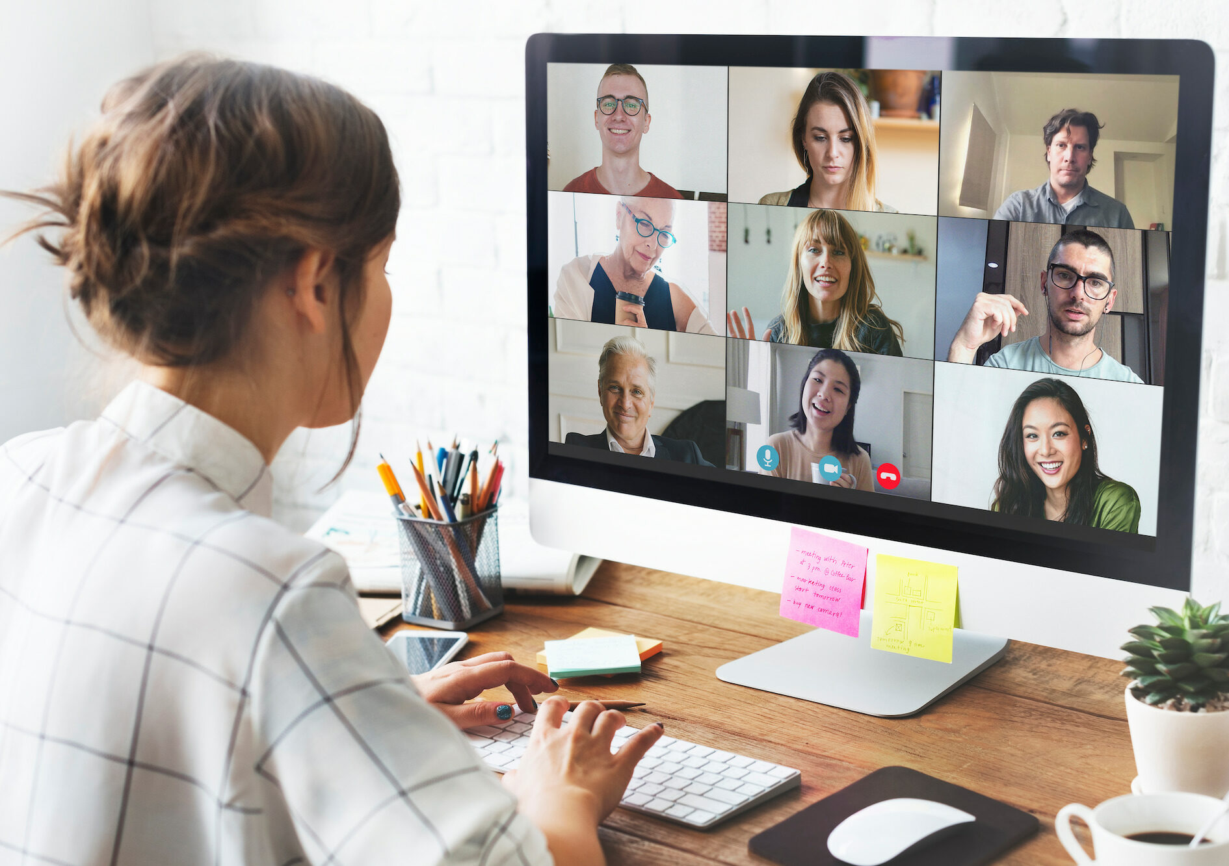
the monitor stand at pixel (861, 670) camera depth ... 146 cm
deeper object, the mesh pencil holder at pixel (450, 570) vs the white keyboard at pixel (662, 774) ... The mesh pencil holder
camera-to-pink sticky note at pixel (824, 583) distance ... 141 cm
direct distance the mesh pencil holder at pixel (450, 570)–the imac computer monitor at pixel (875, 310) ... 46 cm
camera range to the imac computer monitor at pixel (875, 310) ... 133 cm
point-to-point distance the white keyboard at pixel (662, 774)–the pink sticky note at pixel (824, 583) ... 22 cm
